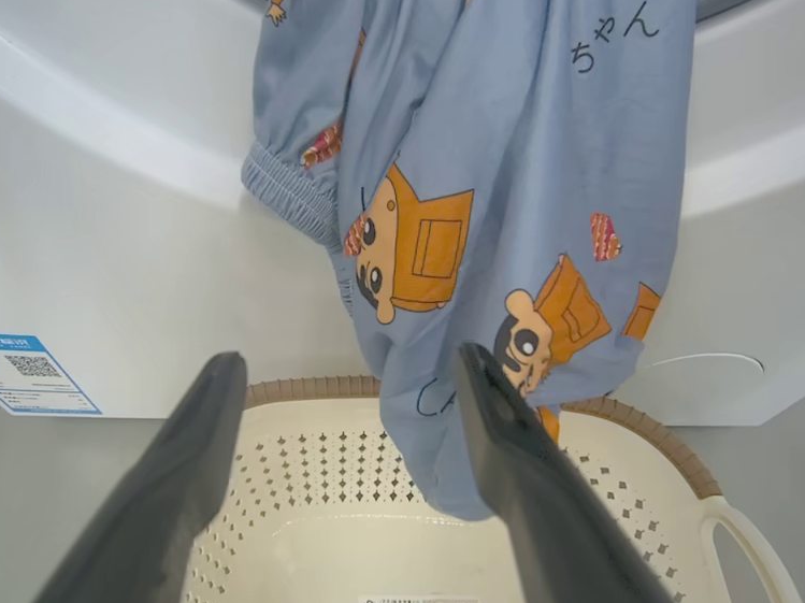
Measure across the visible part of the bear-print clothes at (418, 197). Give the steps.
True size ~ 16.8 cm
Edges: (245, 185), (679, 217)
Apparent size = sqrt((679 - 245)**2 + (217 - 185)**2) = 435 px
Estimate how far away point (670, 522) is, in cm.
27.5
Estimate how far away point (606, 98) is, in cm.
17.6
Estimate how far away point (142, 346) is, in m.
0.299
